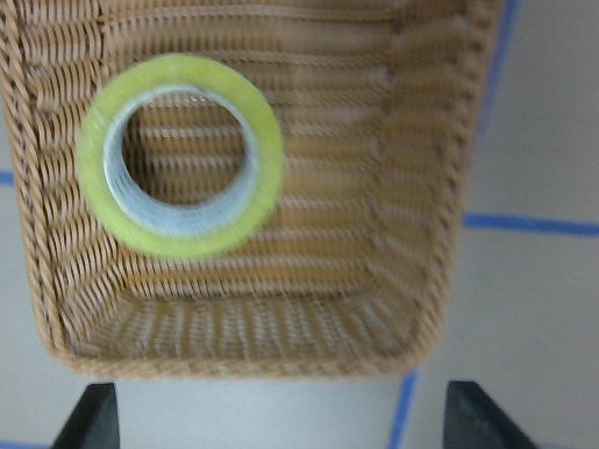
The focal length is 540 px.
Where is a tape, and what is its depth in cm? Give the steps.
Pixel: (206, 228)
Edges: (77, 156), (283, 156)
Span in the image = 283 − 77 = 206 px
True span ≈ 11.0 cm
Depth = focal length × true span / span in the image = 540 × 11.0 / 206 = 28.8 cm
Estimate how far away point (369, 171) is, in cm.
34.1
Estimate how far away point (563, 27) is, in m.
0.316
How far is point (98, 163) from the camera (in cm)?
29.1
